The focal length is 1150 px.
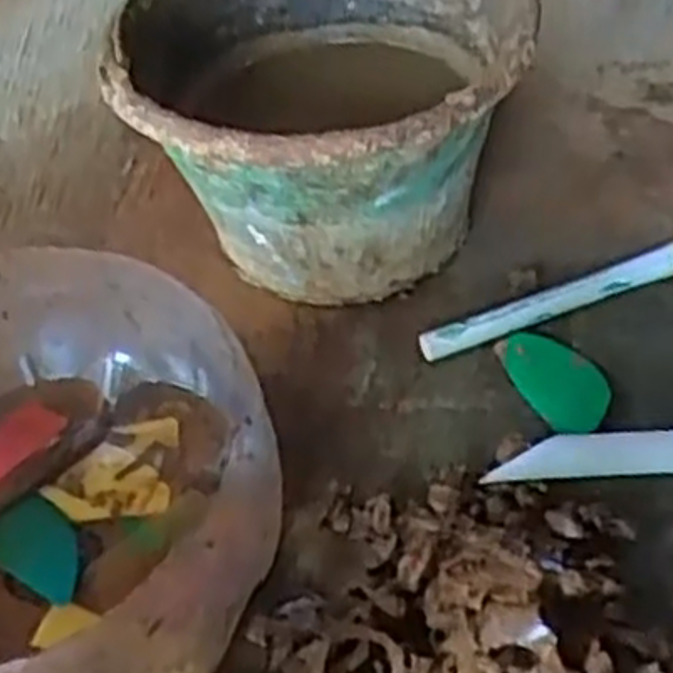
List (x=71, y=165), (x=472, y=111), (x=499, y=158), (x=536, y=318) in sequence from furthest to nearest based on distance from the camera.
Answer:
(x=71, y=165) → (x=499, y=158) → (x=536, y=318) → (x=472, y=111)

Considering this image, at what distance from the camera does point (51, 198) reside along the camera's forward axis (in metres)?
0.82

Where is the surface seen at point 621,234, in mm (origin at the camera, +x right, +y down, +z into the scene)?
(187, -67, 747)

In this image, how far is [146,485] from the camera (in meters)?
0.62

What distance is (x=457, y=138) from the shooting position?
608mm

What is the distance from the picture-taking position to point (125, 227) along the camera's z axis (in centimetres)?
78.2

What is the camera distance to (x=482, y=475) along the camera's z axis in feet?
1.99

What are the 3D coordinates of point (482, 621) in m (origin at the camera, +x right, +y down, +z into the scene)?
(0.066, 0.128, 0.527)

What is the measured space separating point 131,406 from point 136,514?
0.237 ft

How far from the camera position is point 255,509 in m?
0.51

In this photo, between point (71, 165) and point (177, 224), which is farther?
point (71, 165)

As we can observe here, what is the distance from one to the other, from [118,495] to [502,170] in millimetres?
338

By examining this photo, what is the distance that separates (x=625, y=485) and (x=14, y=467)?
0.33 m

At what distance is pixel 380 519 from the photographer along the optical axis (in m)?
0.59

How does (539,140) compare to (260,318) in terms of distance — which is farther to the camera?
(539,140)

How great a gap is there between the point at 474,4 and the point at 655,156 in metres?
0.17

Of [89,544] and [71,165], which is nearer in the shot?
[89,544]

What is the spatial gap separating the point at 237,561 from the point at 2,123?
0.55m

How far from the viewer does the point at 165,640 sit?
0.47 m

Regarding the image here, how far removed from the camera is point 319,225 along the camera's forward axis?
0.65 meters

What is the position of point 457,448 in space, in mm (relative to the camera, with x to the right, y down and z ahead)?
(66, 61, 629)

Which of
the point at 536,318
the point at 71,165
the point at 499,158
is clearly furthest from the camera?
the point at 71,165

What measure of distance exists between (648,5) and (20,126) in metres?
0.51
